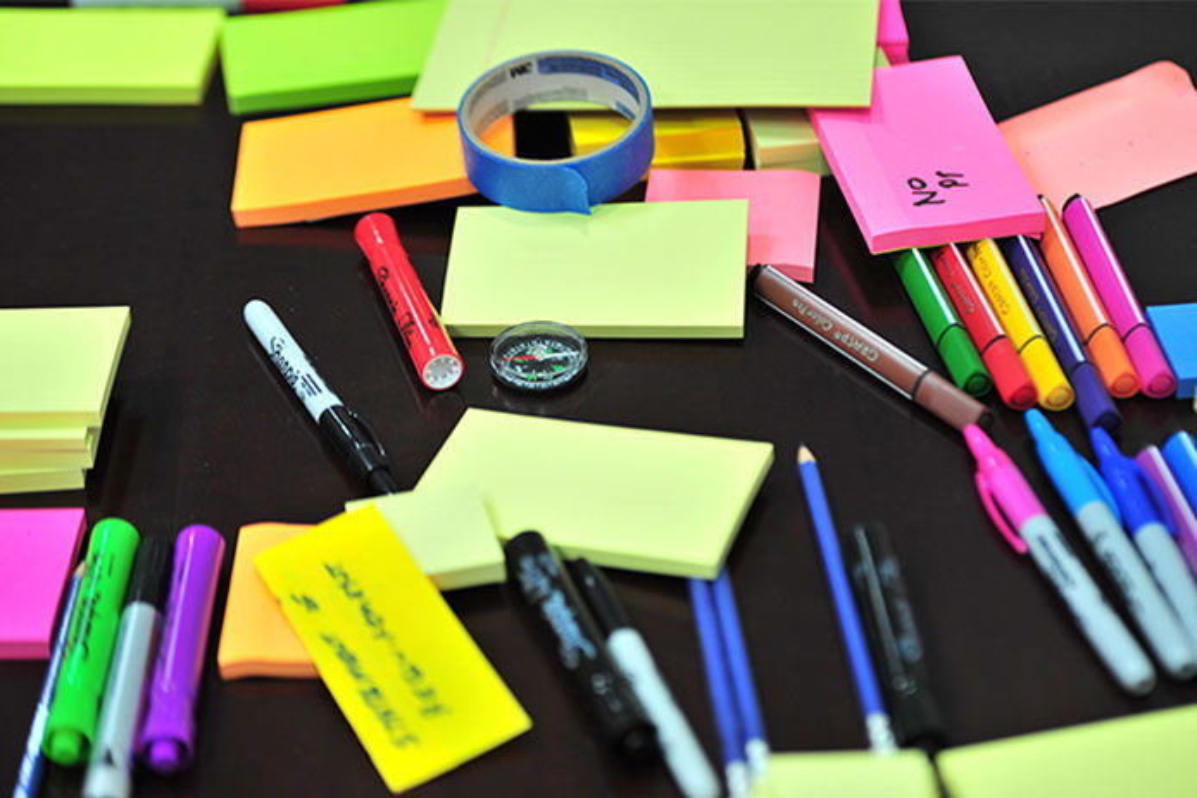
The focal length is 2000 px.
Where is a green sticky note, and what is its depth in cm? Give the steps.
Position in the image: (606, 488)
Edges: (433, 461), (747, 509)
Apparent span = sqrt((747 - 433)**2 + (509 - 461)**2) = 318 px
Actual span ~ 11.9 cm
Depth = focal length * actual span / apparent span = 2000 * 11.9 / 318 = 74.8 cm
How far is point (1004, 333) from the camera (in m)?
0.80
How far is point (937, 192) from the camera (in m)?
0.85
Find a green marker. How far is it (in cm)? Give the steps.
Position in the image: (90, 643)
Edges: (62, 764), (119, 519)
Apparent span = sqrt((119 - 62)**2 + (764 - 519)**2) = 252 px
Actual span ~ 8.9 cm
Depth = focal length * actual span / apparent span = 2000 * 8.9 / 252 = 70.6 cm
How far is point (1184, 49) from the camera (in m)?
0.99
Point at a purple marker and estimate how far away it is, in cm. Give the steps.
Position in the image: (181, 652)
Edges: (161, 773), (204, 526)
Apparent span = sqrt((204 - 161)**2 + (773 - 526)**2) = 251 px
Actual span ~ 8.8 cm
Depth = focal length * actual span / apparent span = 2000 * 8.8 / 251 = 70.1 cm
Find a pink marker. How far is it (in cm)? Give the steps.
Position in the image: (1054, 562)
Edges: (965, 428), (1147, 690)
Apparent span = sqrt((1147 - 965)**2 + (690 - 428)**2) = 319 px
Actual span ~ 11.4 cm
Depth = focal length * actual span / apparent span = 2000 * 11.4 / 319 = 71.5 cm
